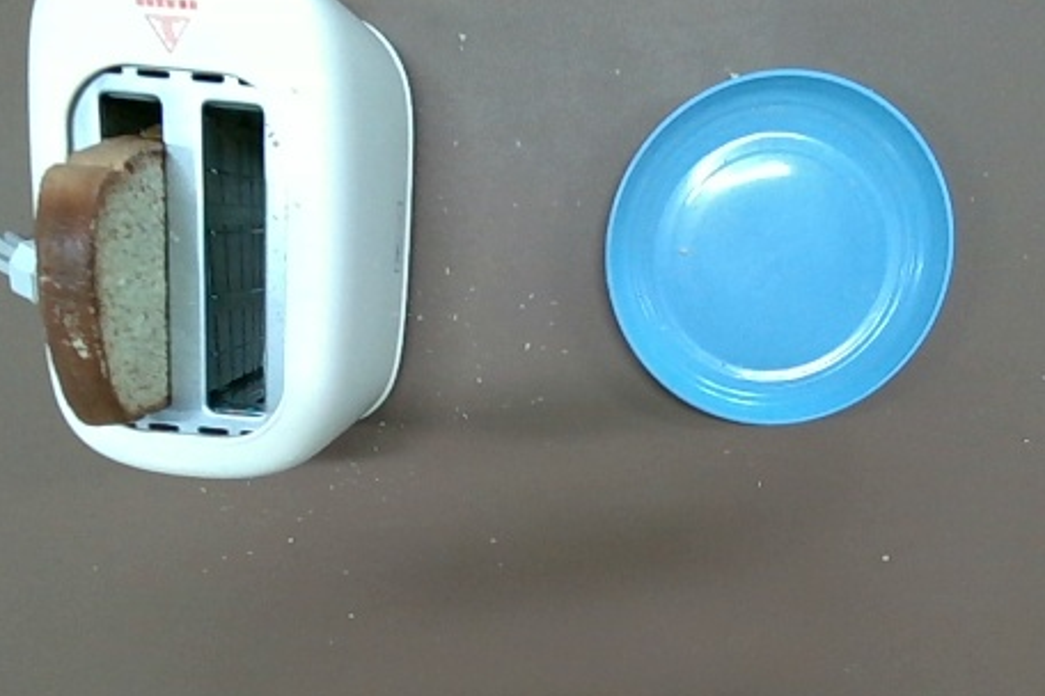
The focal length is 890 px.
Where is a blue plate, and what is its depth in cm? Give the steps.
Location: (780, 252)
Edge pixels: (653, 373), (905, 120)
Size in the image = √((905 − 653)² + (373 − 120)²) = 357 px
Physical size ≈ 19.7 cm
Distance = focal length × physical size ÷ size in the image = 890 × 19.7 ÷ 357 = 49.1 cm
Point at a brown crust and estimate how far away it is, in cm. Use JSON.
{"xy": [76, 188], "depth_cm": 30.6}
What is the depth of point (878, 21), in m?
0.496
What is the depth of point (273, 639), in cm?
59.3
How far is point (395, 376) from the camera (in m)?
0.547
